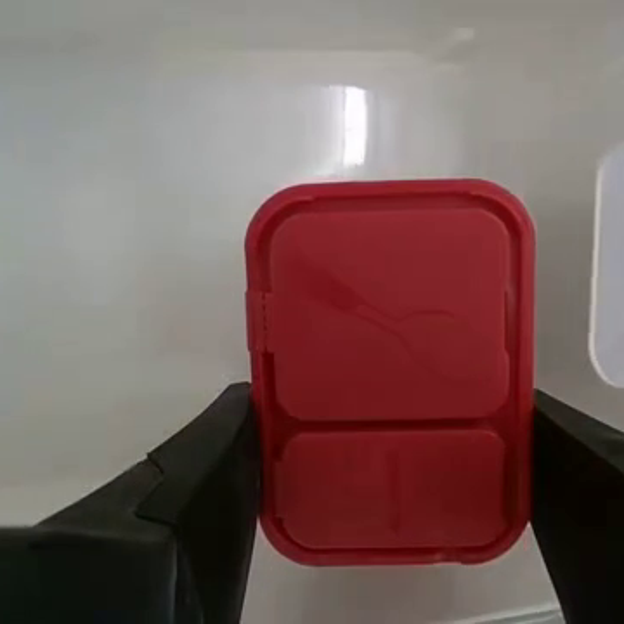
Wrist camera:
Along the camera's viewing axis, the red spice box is 8.9 centimeters out.
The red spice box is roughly 4.5 centimeters across.
